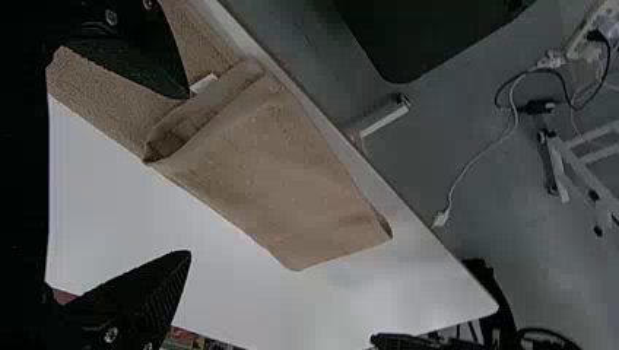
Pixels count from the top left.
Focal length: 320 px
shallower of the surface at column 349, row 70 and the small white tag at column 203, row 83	the small white tag at column 203, row 83
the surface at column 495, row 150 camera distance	56.2 in
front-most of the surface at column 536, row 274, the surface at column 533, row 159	the surface at column 533, row 159
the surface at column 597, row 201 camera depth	44.0 in
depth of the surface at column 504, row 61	45.0 in
